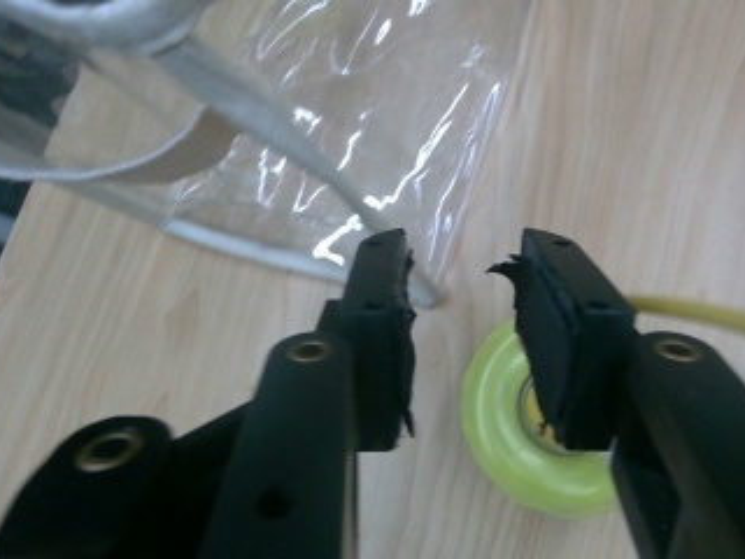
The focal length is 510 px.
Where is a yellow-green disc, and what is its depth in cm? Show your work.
Location: (557, 483)
Endpoints: (472, 360), (582, 516)
Span in pixels = √((582 − 472)² + (516 − 360)²) = 191 px
Physical span ≈ 8.1 cm
Distance from the camera = focal length × physical span / span in pixels = 510 × 8.1 / 191 = 21.6 cm
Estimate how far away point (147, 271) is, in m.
0.344
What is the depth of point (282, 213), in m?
0.326
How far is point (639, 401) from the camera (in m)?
0.073
